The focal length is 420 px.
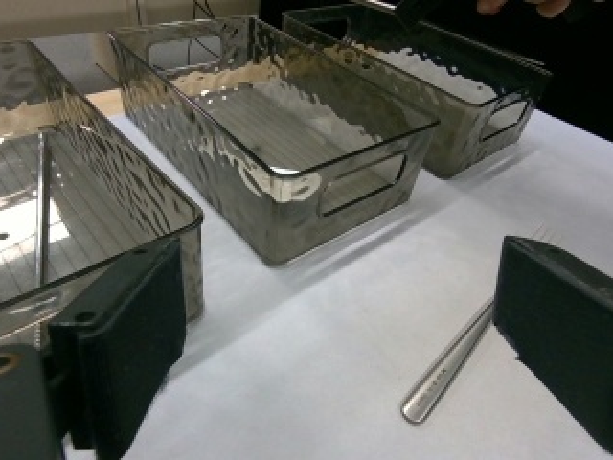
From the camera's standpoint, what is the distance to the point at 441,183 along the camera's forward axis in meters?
0.386

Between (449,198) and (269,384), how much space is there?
23.7 cm

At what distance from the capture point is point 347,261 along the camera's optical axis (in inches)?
11.63

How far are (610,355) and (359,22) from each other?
0.577 meters

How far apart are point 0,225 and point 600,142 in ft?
2.006

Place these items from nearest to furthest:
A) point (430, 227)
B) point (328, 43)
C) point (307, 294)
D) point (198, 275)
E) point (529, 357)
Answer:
point (529, 357)
point (198, 275)
point (307, 294)
point (430, 227)
point (328, 43)

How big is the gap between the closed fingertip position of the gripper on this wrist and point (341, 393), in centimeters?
13.5

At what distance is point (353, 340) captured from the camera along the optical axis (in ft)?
0.809

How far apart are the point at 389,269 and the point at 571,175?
0.882 feet

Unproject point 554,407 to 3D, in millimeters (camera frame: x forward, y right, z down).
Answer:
(229, 138, 99)

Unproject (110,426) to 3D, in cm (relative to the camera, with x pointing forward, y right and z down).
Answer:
(6.5, -3.1, 3.1)

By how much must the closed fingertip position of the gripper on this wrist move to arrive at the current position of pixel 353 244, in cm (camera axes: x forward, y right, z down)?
(19.6, 2.4, 0.4)

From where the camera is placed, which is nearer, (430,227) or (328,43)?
(430,227)

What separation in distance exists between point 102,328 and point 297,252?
226 millimetres

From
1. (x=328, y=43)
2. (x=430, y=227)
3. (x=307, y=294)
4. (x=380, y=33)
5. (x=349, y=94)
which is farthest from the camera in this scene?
(x=380, y=33)

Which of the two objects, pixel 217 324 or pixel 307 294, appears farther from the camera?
pixel 307 294

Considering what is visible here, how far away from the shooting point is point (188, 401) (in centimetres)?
20.7

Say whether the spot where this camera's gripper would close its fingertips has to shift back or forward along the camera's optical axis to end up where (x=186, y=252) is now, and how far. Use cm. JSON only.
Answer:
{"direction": "forward", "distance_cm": 8.9}

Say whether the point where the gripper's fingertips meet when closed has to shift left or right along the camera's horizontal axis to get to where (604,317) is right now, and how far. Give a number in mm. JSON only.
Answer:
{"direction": "right", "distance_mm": 38}

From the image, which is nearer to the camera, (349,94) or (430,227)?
(430,227)

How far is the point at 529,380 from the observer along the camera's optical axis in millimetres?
240

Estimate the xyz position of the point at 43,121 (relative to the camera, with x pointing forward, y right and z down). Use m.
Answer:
(0.362, -0.232, -0.095)

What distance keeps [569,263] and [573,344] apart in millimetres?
15

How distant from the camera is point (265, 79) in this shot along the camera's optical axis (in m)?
0.461

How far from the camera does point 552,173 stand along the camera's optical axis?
426mm

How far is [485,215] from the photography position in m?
0.356

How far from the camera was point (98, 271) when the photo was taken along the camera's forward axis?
167 millimetres
